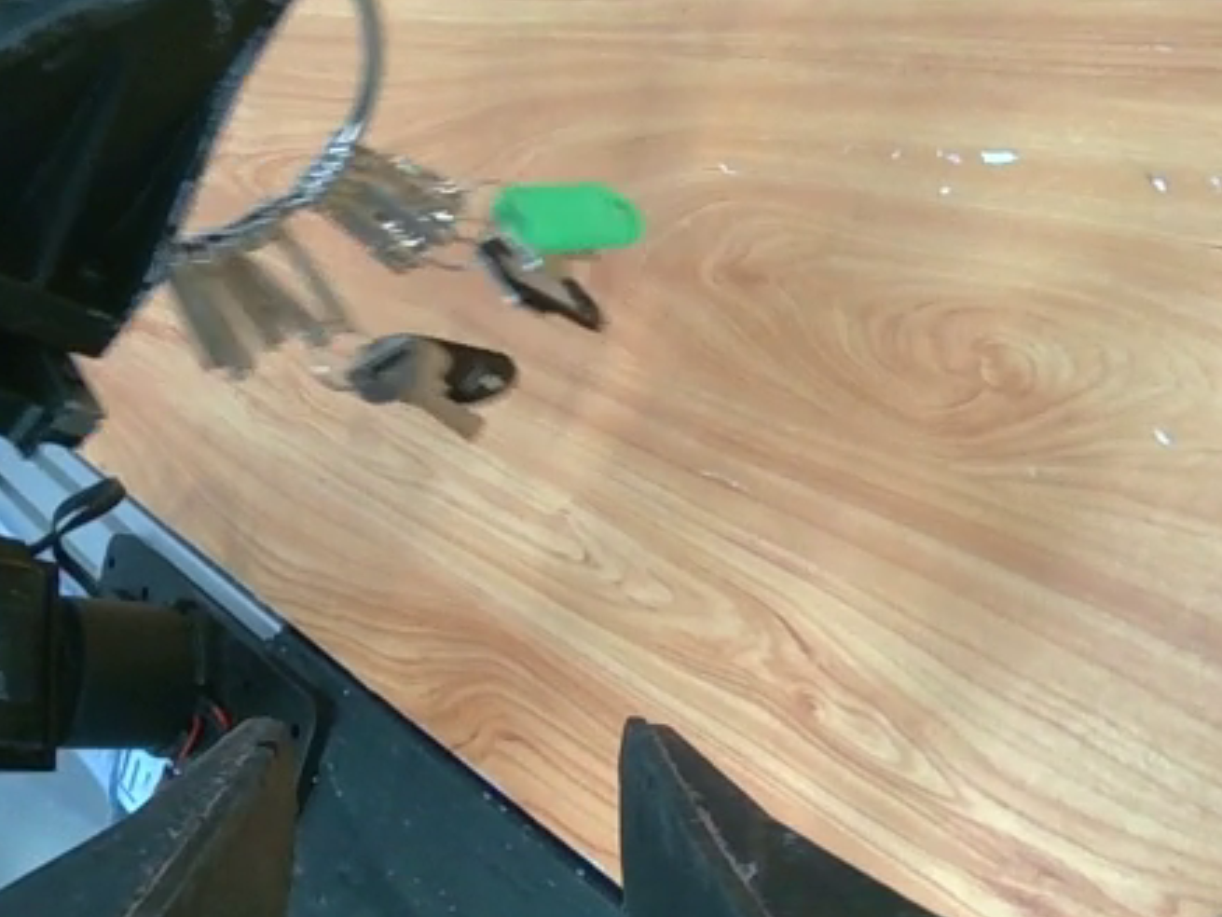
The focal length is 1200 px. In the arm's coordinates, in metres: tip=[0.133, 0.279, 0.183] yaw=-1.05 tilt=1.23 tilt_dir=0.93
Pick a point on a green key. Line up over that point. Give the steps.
Green key: pixel (560, 219)
Going straight down, the gripper lands at: (1025, 772)
Gap right in the picture ≈ -0.114 m
Gap up in the picture ≈ 0.167 m
Picture right, in the arm's axes = (cos(yaw), sin(yaw)) = (cos(-1.05), sin(-1.05)) = (0.498, -0.867)
Picture up, in the arm's axes = (-sin(yaw), cos(yaw)) = (0.867, 0.498)
Move = gap right × picture right + gap up × picture up = -0.114 × (0.498, -0.867) + 0.167 × (0.867, 0.498) = (0.088, 0.182) m
Target = tip + move = (0.133, 0.279) + (0.088, 0.182) = (0.221, 0.461) m
Length of the move = √(0.088² + 0.182²) = 0.202 m
Lined up before moving (within 0.02 m)? 0.202 ≥ 0.02, so no
